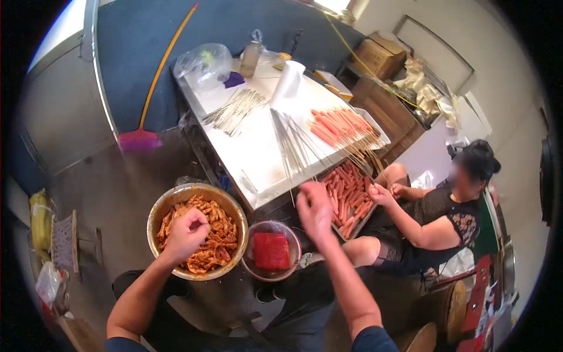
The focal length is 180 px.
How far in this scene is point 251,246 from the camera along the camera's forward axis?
0.664 m

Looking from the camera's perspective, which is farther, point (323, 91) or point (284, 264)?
point (323, 91)

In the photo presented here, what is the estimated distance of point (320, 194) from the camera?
15.33 inches

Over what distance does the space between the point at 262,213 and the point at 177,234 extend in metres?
0.506

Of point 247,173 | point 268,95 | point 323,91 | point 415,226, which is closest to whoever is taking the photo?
point 247,173

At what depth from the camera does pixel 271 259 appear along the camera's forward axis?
628 millimetres

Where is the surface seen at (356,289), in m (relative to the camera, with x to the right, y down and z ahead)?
(0.168, 0.241, 0.321)

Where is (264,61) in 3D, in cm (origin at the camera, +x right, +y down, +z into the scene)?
(-9.0, -66.4, 84.2)

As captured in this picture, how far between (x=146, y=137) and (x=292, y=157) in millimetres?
884

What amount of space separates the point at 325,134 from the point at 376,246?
0.463 metres

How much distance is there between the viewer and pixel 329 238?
366 mm

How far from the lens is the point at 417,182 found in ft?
3.593

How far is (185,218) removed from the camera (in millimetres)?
309

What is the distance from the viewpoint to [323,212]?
0.379 meters

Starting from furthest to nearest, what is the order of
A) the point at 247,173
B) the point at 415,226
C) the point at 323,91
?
1. the point at 323,91
2. the point at 415,226
3. the point at 247,173

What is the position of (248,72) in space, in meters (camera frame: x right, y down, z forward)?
(-0.148, -0.500, 0.721)

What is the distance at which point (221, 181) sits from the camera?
80.7 cm

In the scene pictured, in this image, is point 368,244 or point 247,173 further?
point 368,244

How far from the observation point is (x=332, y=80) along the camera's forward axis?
1.317 metres

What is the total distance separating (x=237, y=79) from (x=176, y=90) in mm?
432

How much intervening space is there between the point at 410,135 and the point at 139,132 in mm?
1890

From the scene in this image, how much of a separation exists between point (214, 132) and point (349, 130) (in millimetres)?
547
